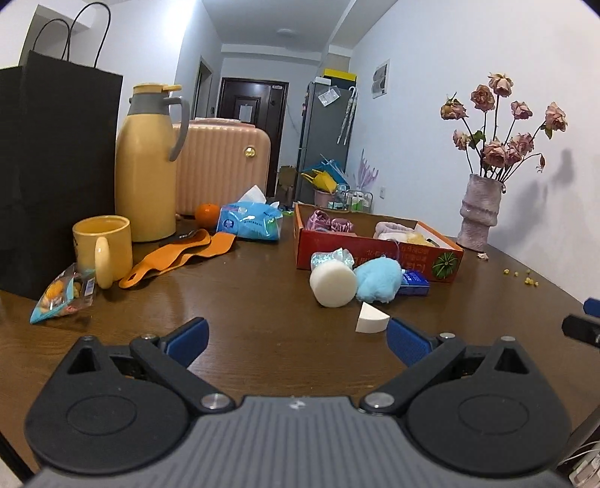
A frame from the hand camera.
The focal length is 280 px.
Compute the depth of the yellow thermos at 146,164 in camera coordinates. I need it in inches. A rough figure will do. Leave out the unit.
17
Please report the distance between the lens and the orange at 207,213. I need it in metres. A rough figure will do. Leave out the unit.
0.58
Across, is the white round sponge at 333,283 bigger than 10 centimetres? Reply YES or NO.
NO.
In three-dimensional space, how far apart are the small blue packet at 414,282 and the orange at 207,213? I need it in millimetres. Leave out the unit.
435
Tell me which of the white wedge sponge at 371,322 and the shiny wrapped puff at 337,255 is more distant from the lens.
shiny wrapped puff
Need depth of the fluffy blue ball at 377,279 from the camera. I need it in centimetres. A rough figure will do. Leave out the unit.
39
